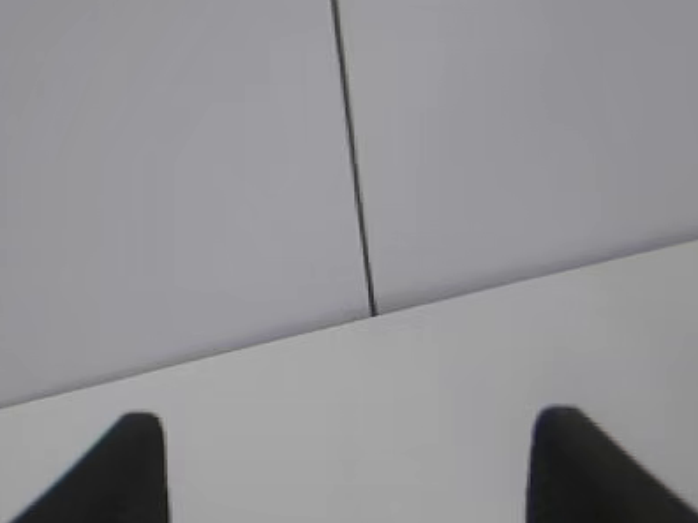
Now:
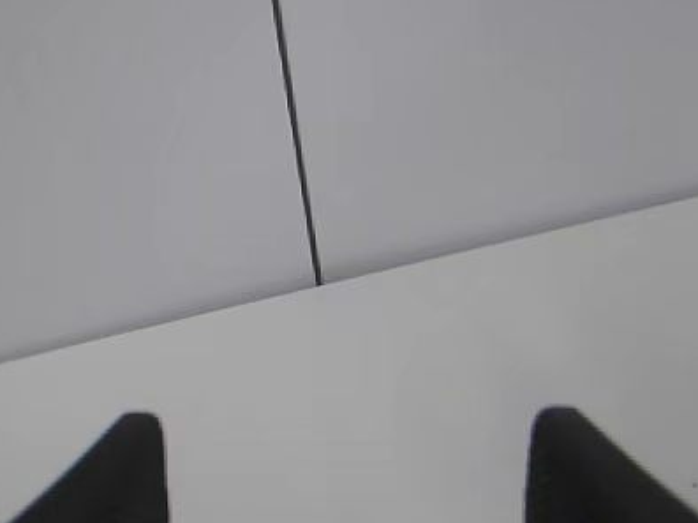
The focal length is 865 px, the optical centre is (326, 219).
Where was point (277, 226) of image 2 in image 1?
[336, 263]
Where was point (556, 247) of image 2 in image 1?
[588, 283]
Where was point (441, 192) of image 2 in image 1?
[484, 233]
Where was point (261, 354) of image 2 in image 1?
[323, 379]
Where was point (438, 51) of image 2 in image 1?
[482, 111]
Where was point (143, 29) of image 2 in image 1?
[225, 96]
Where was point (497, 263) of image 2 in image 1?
[535, 297]
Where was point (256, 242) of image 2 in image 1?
[317, 277]
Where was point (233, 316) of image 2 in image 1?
[296, 343]
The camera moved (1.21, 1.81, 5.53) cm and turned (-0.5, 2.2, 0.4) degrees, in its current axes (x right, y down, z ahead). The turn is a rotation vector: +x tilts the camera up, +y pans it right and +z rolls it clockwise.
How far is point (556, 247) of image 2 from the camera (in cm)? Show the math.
Match in image 1: (588, 283)
Lens distortion: small
Without the rotation = (588, 283) rotated by (0.5, -2.2, -0.4) degrees = (552, 273)
Disparity in y = 273 - 247 = 26 px
Pixels from centre = 273 - 219 = 54 px
Depth = (focal length * move down - pixels from centre * move ahead) / disparity = (865 * 1.81 - 54 * 5.53) / 26 = (1565.65 - 298.62) / 26 = 1267.03 / 26 = 48.7 cm
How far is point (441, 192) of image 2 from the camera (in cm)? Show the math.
Match in image 1: (484, 233)
Lens distortion: small
Without the rotation = (484, 233) rotated by (0.5, -2.2, -0.4) degrees = (450, 224)
Disparity in y = 224 - 192 = 32 px
Pixels from centre = 224 - 219 = 5 px
Depth = (focal length * move down - pixels from centre * move ahead) / disparity = (865 * 1.81 - 5 * 5.53) / 32 = (1565.65 - 27.65) / 32 = 1538 / 32 = 48.1 cm
